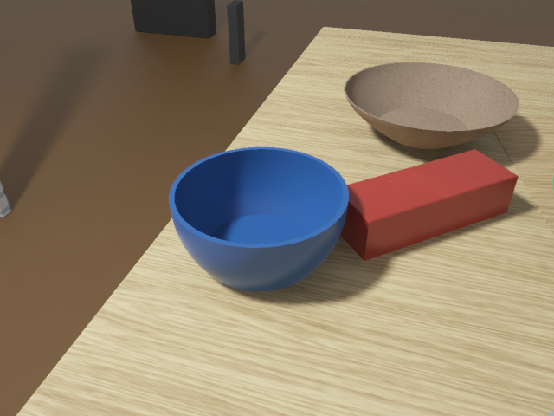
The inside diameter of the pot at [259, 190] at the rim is 10.2 centimetres.
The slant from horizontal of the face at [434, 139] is 46 deg.
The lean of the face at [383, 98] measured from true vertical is 51 deg.
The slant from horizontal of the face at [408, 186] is 0 deg.
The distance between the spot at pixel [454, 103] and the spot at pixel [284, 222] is 23.7 centimetres.
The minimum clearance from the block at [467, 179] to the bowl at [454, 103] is 1.7 centimetres.
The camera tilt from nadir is 54 deg.
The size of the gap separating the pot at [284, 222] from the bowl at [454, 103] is 9.1 centimetres.
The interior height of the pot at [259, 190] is 4.5 centimetres.
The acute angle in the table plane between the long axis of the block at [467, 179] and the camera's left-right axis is 26 deg.
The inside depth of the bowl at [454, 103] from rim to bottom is 3.3 centimetres.
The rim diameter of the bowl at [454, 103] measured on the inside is 14.5 centimetres.
